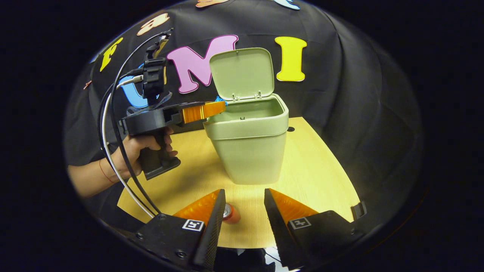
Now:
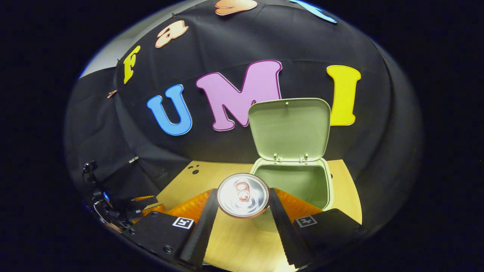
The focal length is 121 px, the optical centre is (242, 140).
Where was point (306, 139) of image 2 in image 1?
[256, 78]
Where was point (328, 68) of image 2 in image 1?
[276, 38]
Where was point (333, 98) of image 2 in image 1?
[282, 60]
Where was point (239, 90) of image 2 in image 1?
[203, 57]
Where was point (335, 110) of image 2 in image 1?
[284, 69]
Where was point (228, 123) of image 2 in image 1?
[192, 85]
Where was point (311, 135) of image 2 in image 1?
[260, 74]
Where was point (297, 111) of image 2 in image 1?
[245, 58]
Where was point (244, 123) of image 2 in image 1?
[206, 82]
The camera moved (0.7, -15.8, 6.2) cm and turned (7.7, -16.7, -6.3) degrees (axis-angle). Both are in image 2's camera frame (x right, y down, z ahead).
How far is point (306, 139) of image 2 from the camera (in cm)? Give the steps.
In image 1: (256, 78)
Lens distortion: too large to triangulate
Depth by eye ≈ 25.9 cm
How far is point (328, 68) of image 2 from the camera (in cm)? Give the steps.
In image 1: (276, 38)
Lens distortion: too large to triangulate
Depth by eye ≈ 26.2 cm
